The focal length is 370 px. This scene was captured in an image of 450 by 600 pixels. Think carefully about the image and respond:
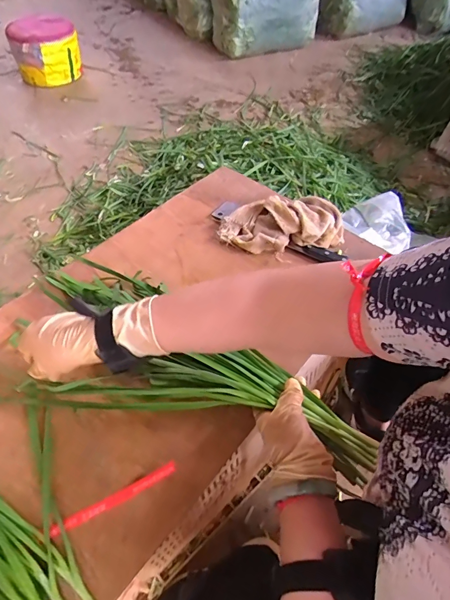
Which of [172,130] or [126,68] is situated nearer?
[172,130]

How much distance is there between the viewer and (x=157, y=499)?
409 mm

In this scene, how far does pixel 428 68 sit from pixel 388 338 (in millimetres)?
2717

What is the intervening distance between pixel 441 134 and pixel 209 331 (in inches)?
73.09

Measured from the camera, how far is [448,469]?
21.5cm

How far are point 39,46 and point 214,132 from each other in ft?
3.25

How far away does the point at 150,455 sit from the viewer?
437 mm

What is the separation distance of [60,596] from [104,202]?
1236 mm

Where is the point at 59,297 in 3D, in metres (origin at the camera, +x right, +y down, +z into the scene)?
(-0.259, -0.004, 0.575)

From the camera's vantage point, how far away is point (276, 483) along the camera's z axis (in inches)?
14.26

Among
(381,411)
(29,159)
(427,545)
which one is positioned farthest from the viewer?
(29,159)

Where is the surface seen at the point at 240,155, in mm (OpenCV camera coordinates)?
(57, -522, 1329)

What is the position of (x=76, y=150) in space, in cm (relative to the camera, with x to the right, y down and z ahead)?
(-64.4, -64.8, 159.4)

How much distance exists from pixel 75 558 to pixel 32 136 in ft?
5.81

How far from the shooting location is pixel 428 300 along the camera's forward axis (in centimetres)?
23.9

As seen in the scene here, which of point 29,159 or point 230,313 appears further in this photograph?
point 29,159

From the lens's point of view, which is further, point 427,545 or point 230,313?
point 230,313

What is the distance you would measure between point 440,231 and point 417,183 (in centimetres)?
35.6

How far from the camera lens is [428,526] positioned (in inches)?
9.59

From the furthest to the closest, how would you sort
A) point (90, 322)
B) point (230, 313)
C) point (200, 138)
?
1. point (200, 138)
2. point (90, 322)
3. point (230, 313)

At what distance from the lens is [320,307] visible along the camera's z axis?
0.33 meters

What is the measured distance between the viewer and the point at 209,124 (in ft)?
6.19

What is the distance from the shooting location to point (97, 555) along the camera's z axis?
1.231 ft
